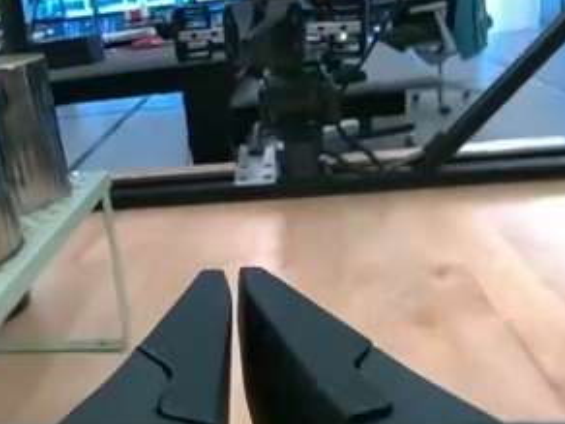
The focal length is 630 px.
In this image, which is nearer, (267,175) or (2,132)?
(2,132)

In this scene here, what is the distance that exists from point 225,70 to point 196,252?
0.52 metres

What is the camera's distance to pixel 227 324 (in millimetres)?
83

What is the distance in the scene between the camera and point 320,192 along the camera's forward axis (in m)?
0.77

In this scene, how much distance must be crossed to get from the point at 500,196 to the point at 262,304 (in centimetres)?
67.9

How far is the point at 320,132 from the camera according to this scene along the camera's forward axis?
76.9 centimetres

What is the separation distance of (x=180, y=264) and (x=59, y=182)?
241mm

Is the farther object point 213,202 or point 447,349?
point 213,202

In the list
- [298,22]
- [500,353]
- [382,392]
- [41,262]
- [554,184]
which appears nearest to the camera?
[382,392]

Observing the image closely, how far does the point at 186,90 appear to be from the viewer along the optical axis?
42.39 inches

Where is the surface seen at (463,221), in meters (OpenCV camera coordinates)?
(0.175, 0.009, 0.667)

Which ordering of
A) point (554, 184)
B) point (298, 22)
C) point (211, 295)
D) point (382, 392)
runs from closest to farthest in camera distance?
1. point (382, 392)
2. point (211, 295)
3. point (298, 22)
4. point (554, 184)

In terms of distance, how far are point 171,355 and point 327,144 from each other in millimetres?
852

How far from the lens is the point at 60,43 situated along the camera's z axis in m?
1.05

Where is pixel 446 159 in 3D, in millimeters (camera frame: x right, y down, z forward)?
(183, -61, 765)

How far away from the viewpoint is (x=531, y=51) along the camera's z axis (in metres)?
0.73

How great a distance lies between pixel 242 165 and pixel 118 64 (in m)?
0.39

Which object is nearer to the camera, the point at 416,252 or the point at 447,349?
the point at 447,349

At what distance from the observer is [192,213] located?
29.09 inches

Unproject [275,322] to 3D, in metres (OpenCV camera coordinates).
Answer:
(-0.001, 0.014, 0.084)

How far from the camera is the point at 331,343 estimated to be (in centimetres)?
7.8

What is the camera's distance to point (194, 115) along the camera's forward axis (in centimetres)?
109.6
